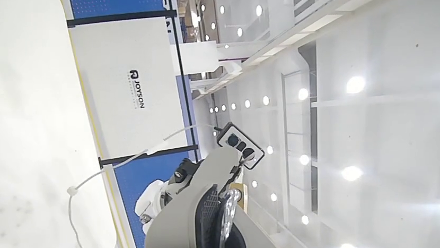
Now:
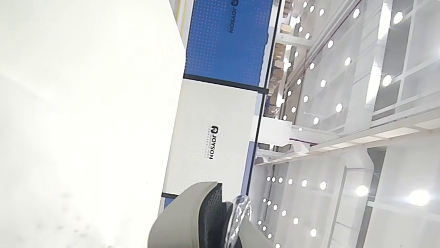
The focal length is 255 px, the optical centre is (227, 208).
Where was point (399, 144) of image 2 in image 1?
[326, 35]
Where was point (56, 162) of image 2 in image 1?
out of view
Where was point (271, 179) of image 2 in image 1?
[214, 110]
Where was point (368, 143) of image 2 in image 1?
[297, 42]
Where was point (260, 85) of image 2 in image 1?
[166, 8]
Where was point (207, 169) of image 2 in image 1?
[143, 120]
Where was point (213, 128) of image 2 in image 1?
[132, 73]
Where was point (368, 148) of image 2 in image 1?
[299, 48]
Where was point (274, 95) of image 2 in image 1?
[188, 14]
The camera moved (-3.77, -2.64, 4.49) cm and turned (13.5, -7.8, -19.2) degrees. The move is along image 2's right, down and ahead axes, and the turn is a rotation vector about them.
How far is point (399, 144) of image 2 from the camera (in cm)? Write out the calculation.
Same point in image 1: (326, 35)
Lens distortion: too large to triangulate
Estimated depth ≈ 714.1 cm
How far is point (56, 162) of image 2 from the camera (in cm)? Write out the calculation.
Same point in image 1: out of view, so can't triangulate
Estimated depth ≈ 21.2 cm
